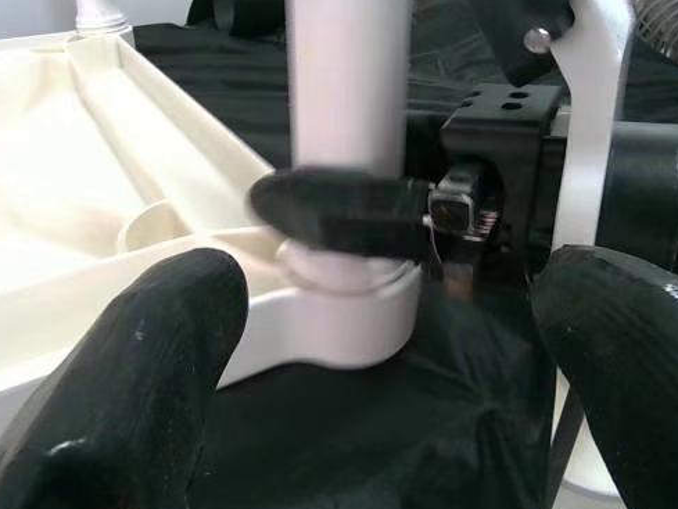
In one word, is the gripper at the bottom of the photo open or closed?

Open

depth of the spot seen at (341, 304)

From the look of it, the spot seen at (341, 304) is 192 mm from the camera.

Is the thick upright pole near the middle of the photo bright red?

No, it's white.

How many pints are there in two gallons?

There are 16 pints in two gallons.

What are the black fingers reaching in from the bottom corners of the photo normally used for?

They are used for gripping and holding objects.

